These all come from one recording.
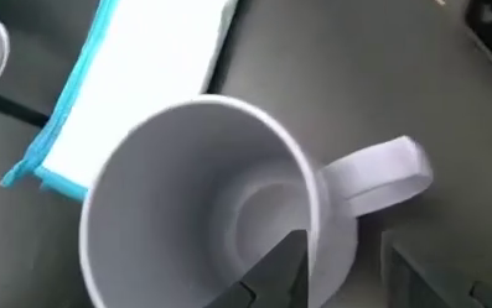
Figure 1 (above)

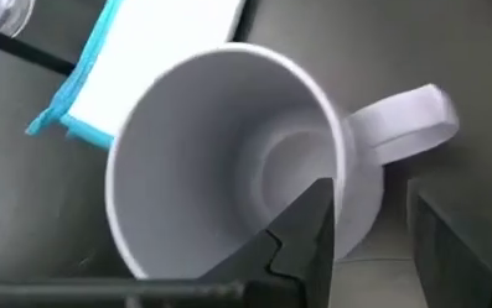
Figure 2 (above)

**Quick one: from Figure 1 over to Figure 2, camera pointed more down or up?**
down

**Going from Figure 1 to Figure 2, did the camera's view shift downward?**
yes

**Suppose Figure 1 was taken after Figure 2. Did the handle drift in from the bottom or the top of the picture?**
the top

